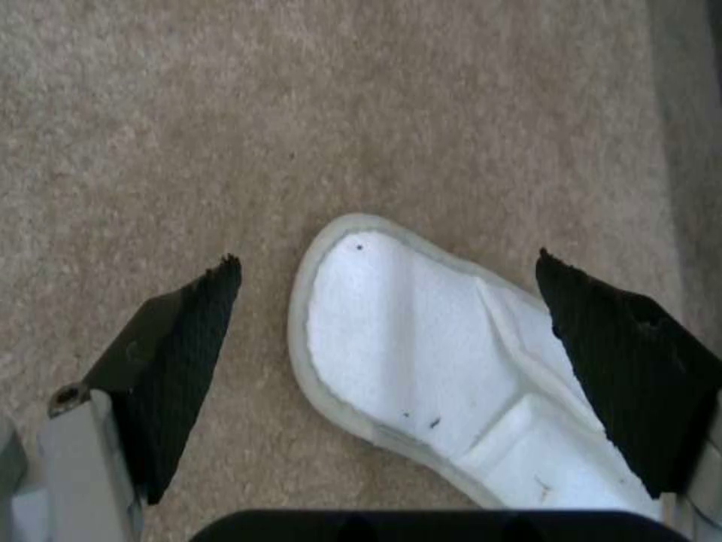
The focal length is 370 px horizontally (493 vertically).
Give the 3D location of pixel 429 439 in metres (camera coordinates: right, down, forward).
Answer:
(0.036, 0.066, 0.193)

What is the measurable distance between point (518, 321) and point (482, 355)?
0.030 m

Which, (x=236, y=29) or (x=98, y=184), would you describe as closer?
(x=98, y=184)

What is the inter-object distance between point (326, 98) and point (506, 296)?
0.458 ft

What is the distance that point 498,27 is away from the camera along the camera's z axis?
0.278 meters

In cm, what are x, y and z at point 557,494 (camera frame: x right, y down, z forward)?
(11.7, 9.9, 21.7)

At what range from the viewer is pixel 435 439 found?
0.194 m

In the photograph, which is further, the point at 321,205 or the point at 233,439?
the point at 321,205

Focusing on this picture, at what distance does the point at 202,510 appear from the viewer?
16.1 cm

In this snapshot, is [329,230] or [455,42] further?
[455,42]

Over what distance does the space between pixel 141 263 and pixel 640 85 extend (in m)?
0.428

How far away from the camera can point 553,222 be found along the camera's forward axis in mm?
276

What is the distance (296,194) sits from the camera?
0.198 metres

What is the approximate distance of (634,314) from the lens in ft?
0.287

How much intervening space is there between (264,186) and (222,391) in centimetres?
7.9

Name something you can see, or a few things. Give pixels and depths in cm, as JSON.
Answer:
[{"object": "carpet", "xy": [338, 114], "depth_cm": 21.4}]

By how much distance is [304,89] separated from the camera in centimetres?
20.7

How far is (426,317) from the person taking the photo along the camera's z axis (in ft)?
0.655
